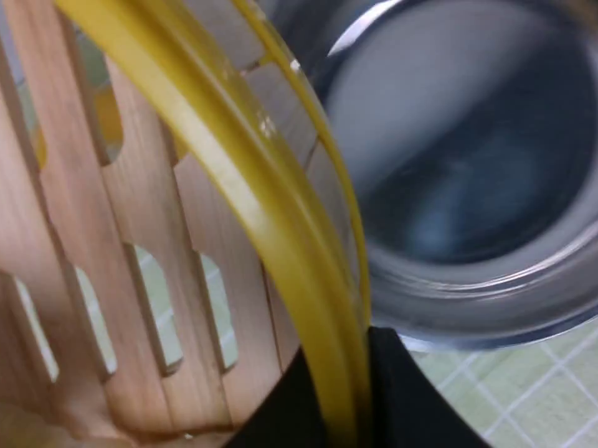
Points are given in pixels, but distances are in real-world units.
Q: Judging from the image, how far is the spot at 38,419 from the spot at 238,282?
A: The direct distance between the spot at 38,419 and the spot at 238,282 works out to 2.5 inches.
Q: Depth estimate for the spot at 29,232, please.
A: The depth at the spot at 29,232 is 4.9 inches.
Q: Next, the distance between the spot at 497,262 and the spot at 121,256.
A: Taking depth into account, the spot at 497,262 and the spot at 121,256 are 10.6 inches apart.
Q: Which is further into the scene, the spot at 238,282 or the spot at 438,27?
A: From the camera's viewpoint, the farther of the spot at 238,282 and the spot at 438,27 is the spot at 438,27.
Q: I'm trying to tell which is farther from the camera, the spot at 497,262 or the spot at 121,256.
A: Of the spot at 497,262 and the spot at 121,256, the more distant from the viewpoint is the spot at 497,262.
Q: Please estimate how far the spot at 29,232 lies from the spot at 438,27.
A: The segment joining the spot at 29,232 and the spot at 438,27 has a length of 10.4 inches.
Q: Depth reading at the spot at 38,419?
A: The spot at 38,419 sits 5.5 inches from the camera.
